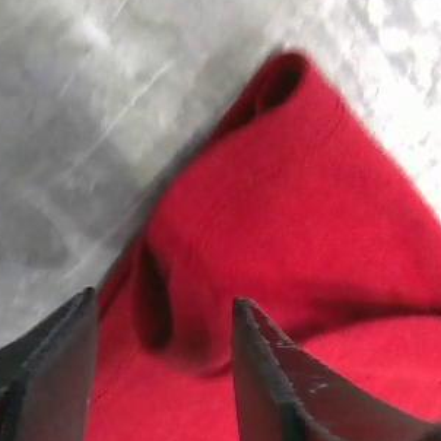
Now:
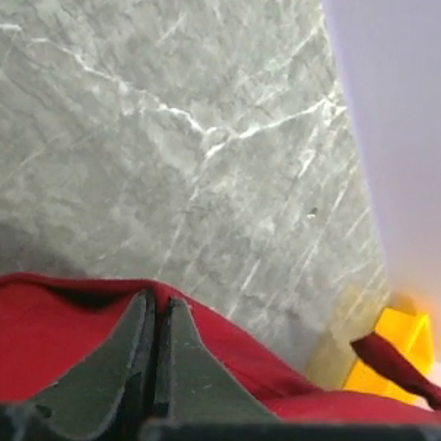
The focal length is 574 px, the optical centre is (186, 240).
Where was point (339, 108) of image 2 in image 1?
out of view
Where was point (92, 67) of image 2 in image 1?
out of view
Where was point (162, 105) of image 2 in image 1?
out of view
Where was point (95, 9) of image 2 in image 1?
out of view
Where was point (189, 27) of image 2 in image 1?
out of view
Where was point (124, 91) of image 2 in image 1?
out of view
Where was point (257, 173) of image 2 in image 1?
out of view
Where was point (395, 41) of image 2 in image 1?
out of view
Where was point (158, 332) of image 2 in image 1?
on the gripper
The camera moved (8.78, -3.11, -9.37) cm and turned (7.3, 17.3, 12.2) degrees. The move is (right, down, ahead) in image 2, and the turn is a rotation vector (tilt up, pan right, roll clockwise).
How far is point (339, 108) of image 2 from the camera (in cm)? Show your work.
Same point in image 1: out of view, so can't triangulate
Depth ~ 52.2 cm
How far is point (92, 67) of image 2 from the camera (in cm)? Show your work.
Same point in image 1: out of view, so can't triangulate
Depth ~ 29.0 cm
